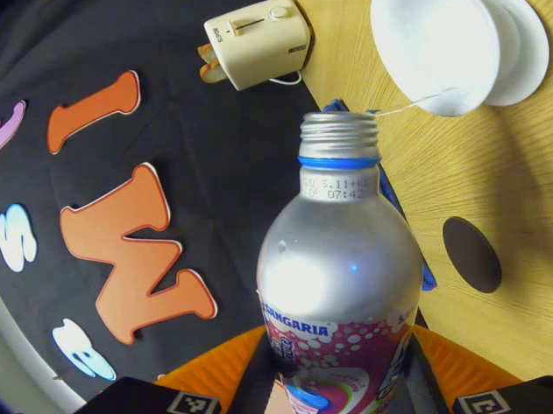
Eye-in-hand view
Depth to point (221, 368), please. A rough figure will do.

about 4 in

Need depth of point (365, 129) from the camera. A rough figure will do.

about 3 in

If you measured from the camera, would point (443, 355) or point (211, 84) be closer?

point (443, 355)

